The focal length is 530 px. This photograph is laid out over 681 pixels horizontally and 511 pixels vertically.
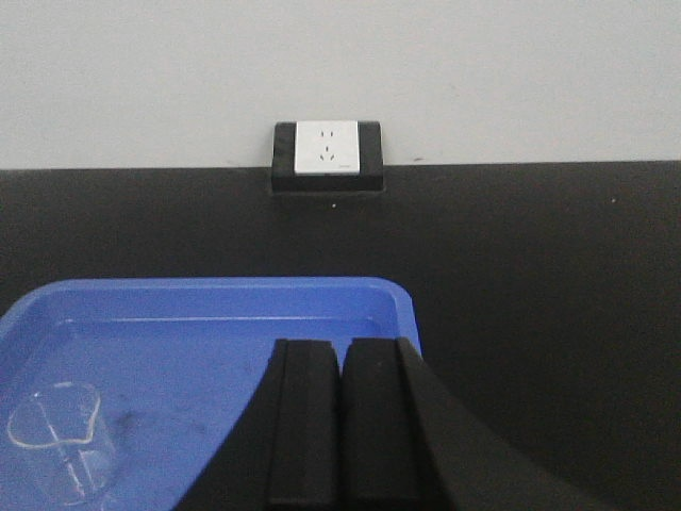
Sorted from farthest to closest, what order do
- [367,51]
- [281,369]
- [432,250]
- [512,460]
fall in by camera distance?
[367,51], [432,250], [281,369], [512,460]

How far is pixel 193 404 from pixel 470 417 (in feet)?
1.11

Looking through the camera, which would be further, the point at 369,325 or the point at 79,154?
the point at 79,154

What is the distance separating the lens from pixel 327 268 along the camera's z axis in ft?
1.76

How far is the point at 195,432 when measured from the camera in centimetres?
36.5

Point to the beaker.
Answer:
(53, 440)

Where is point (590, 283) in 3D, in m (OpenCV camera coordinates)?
(0.238, 0.043, 0.510)

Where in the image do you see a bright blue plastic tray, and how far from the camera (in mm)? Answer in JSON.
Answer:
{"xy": [213, 318], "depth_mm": 463}

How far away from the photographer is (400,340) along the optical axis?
11.2 centimetres

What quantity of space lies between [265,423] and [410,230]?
0.53m

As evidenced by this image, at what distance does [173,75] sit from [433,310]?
1.550 ft

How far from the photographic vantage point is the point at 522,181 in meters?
0.71

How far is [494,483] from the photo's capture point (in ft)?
0.22

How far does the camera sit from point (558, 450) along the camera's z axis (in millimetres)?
351

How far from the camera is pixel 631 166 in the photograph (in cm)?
74.0

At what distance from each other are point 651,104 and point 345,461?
2.627 ft

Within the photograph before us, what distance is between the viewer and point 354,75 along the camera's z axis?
705 millimetres

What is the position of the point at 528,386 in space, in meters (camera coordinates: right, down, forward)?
(0.140, 0.111, 0.399)

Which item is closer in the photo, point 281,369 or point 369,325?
point 281,369
